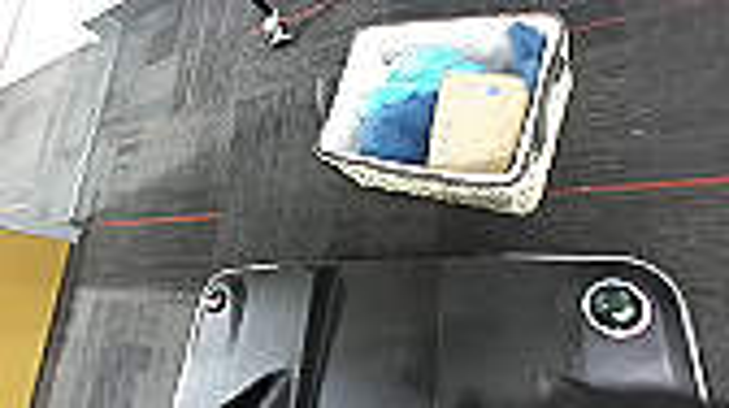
Prompt: distance camera the dark carpet floor located at (249, 162)
Measure in cm. A rough figure will do. Tell me briefly.
Response: 107 cm, roughly.

Prompt: Need the farther of the surface at (305, 340) and the surface at (214, 84) from the camera. Tell me briefly.
Response: That would be the surface at (214, 84).

Prompt: Compare the depth of the surface at (75, 223) and the surface at (36, 136); which is closer to the camera? Tell me briefly.
Response: The surface at (75, 223) is closest.

Prompt: In this picture, how far from the camera is the surface at (674, 62)? Measure in cm. A rough figure will do. Tell me briefly.
Response: It's 63 cm away.

